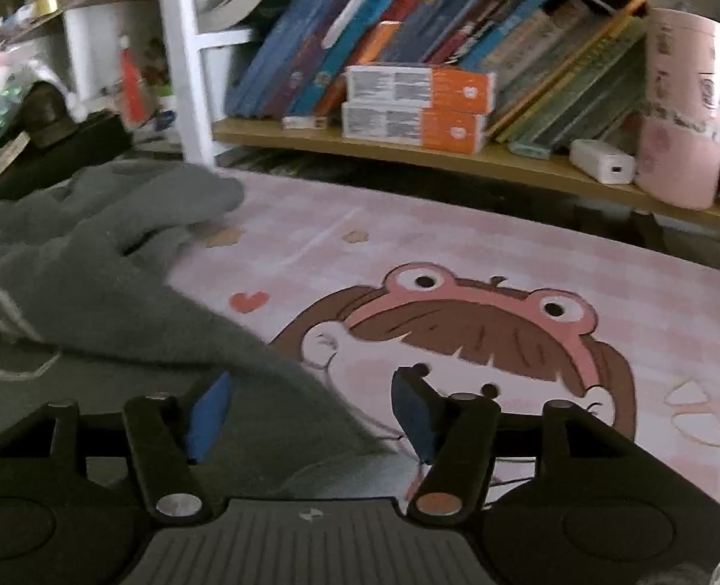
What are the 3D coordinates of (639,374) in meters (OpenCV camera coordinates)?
(0.156, 0.046, 0.208)

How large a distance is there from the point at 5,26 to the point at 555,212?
4.104ft

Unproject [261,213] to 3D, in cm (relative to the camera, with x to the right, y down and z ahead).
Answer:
(-8.9, -7.2, 39.2)

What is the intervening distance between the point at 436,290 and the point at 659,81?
262 millimetres

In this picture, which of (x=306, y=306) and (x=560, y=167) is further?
(x=560, y=167)

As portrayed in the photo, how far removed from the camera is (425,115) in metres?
0.401

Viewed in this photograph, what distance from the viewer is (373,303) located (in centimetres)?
27.0

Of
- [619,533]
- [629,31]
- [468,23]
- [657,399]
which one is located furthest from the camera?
[468,23]

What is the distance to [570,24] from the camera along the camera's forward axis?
0.346 metres

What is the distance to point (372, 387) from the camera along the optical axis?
0.693 feet

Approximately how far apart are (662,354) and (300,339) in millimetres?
217

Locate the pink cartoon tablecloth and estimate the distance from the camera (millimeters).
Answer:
(500, 256), 317 millimeters

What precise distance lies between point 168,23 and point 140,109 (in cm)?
18.7

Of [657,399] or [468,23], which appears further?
[468,23]

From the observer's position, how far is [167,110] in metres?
0.592

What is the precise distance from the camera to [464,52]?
39.6 centimetres

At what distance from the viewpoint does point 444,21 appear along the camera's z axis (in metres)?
0.392

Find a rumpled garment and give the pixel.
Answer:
(87, 303)

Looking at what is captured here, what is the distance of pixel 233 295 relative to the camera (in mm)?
280
